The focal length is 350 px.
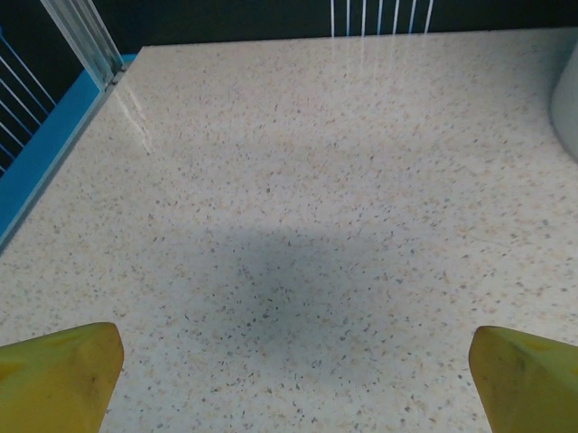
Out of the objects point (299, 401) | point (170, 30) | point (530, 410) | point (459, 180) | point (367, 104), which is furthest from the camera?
point (170, 30)

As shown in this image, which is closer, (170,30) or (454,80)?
(454,80)

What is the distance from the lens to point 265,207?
0.29 meters

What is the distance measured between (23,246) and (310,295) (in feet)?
0.82

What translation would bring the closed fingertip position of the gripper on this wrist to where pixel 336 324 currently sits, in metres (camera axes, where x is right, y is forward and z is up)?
(0.030, 0.135, -0.036)

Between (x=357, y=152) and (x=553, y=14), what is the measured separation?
294 millimetres

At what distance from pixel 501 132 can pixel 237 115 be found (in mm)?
251

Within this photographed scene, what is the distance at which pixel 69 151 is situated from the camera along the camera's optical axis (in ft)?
1.23

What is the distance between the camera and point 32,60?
1.311 ft

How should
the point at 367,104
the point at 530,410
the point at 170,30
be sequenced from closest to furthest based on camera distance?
the point at 530,410 < the point at 367,104 < the point at 170,30

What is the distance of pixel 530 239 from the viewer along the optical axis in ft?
0.81

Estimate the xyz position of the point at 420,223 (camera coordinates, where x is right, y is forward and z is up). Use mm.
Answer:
(99, 265, -5)

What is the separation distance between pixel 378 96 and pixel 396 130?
0.172 ft

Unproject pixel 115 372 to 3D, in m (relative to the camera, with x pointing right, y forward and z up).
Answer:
(-0.046, 0.091, -0.041)

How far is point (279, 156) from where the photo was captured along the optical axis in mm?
323

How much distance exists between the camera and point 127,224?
29.9 centimetres

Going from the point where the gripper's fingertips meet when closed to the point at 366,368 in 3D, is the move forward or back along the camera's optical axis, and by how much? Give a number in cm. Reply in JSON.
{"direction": "forward", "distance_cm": 11.7}

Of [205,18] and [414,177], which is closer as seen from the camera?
[414,177]

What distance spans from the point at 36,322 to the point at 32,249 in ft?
0.24

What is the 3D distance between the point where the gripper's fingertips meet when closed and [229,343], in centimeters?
15.0

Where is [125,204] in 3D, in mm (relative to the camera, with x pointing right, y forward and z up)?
(-146, 313, 10)

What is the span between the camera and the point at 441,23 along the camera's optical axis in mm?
407

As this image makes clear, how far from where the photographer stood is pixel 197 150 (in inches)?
13.49

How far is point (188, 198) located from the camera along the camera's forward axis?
30.8 centimetres

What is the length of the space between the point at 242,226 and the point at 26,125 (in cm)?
30.6

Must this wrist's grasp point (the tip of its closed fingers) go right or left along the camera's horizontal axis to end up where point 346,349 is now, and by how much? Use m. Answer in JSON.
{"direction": "right", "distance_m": 0.034}

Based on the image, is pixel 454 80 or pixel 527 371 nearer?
pixel 527 371
